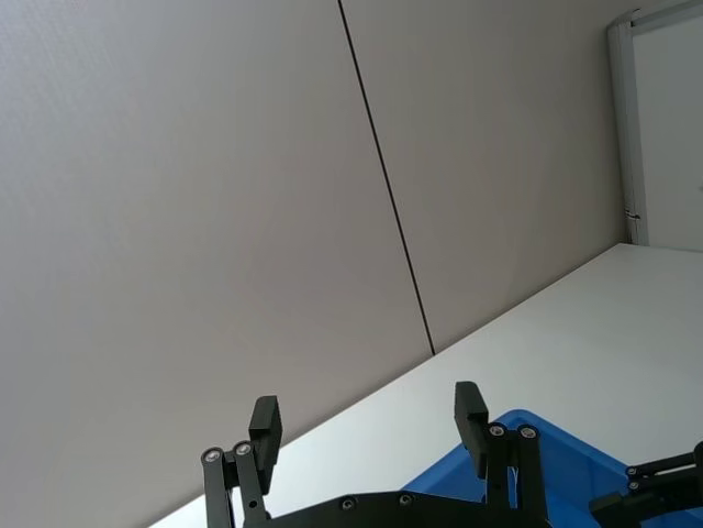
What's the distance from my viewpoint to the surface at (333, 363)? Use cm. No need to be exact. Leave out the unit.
55
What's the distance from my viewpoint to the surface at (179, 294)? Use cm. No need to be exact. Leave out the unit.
45
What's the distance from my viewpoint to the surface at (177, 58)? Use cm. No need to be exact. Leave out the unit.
42
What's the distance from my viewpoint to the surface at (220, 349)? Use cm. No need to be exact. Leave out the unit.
48
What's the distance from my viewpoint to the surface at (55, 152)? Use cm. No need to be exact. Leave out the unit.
38
